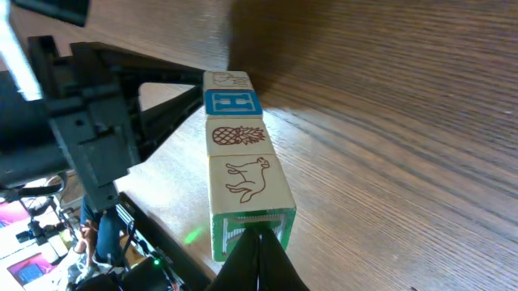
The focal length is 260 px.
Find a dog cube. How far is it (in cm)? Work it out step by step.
Pixel: (252, 202)
Edge pixels: (210, 209), (294, 204)
Size in pixels = sqrt((294 - 210)^2 + (209 - 204)^2) = 84 px
Actual size ≈ 2.9 cm
Depth = focal length * actual size / size in pixels = 260 * 2.9 / 84 = 9.0 cm
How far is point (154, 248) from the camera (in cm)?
45.2
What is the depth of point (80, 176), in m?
0.119
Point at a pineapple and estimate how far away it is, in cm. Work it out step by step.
Pixel: (227, 136)
Edge pixels: (212, 136), (263, 134)
Size in pixels = sqrt((263 - 212)^2 + (136 - 134)^2) = 51 px
Actual size ≈ 2.4 cm
Depth = focal length * actual size / size in pixels = 260 * 2.4 / 51 = 12.2 cm
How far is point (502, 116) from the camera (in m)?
0.103
